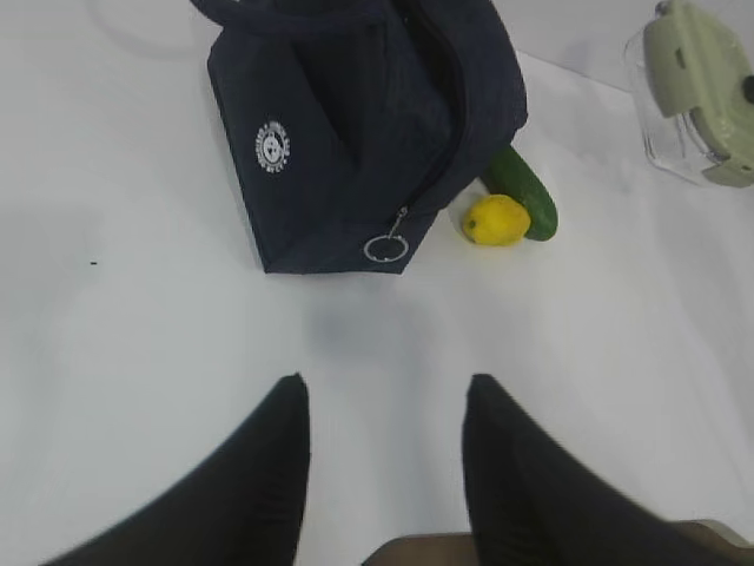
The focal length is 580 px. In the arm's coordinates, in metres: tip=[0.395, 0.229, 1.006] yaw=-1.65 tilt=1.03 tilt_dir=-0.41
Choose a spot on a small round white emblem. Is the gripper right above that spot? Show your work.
Small round white emblem: pixel (273, 146)
Spot straight below the gripper: (154, 561)
Offset right in the picture ≈ 0.014 m
Offset up in the picture ≈ 0.248 m
Picture right, in the arm's axes = (cos(yaw), sin(yaw)) = (cos(-1.65), sin(-1.65)) = (-0.079, -0.997)
Picture up, in the arm's axes = (-sin(yaw), cos(yaw)) = (0.997, -0.079)
Move = offset right × picture right + offset up × picture up = 0.014 × (-0.079, -0.997) + 0.248 × (0.997, -0.079) = (0.246, -0.034) m
New position = tip + move = (0.395, 0.229) + (0.246, -0.034) = (0.641, 0.195) m
Distance to move = √(0.246² + (-0.034)²) = 0.248 m
Lined up (within 0.02 m)? 0.248 ≥ 0.02, so no
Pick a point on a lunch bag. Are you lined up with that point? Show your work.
Lunch bag: pixel (355, 131)
Spot straight below the gripper: (154, 561)
Offset right in the picture ≈ 0.041 m
Offset up in the picture ≈ 0.210 m
Picture right, in the arm's axes = (cos(yaw), sin(yaw)) = (cos(-1.65), sin(-1.65)) = (-0.079, -0.997)
Picture up, in the arm's axes = (-sin(yaw), cos(yaw)) = (0.997, -0.079)
Move = offset right × picture right + offset up × picture up = 0.041 × (-0.079, -0.997) + 0.210 × (0.997, -0.079) = (0.206, -0.057) m
New position = tip + move = (0.395, 0.229) + (0.206, -0.057) = (0.601, 0.172) m
Distance to move = √(0.206² + (-0.057)²) = 0.214 m
Lined up (within 0.02 m)? 0.214 ≥ 0.02, so no
